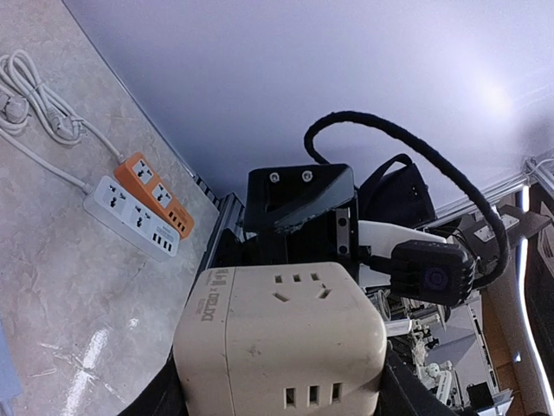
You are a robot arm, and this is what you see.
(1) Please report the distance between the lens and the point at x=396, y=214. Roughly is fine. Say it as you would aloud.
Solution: twenty-seven centimetres
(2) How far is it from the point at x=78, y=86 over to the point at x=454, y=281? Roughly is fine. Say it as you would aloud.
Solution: fifty-five centimetres
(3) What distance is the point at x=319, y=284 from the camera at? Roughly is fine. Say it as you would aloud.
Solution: nine centimetres
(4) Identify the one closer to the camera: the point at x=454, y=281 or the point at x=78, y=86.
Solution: the point at x=454, y=281
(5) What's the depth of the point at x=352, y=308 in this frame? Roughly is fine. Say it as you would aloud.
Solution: eight centimetres
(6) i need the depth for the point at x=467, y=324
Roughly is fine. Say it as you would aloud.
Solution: three hundred thirty-two centimetres
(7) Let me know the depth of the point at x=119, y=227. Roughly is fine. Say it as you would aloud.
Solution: thirty-eight centimetres
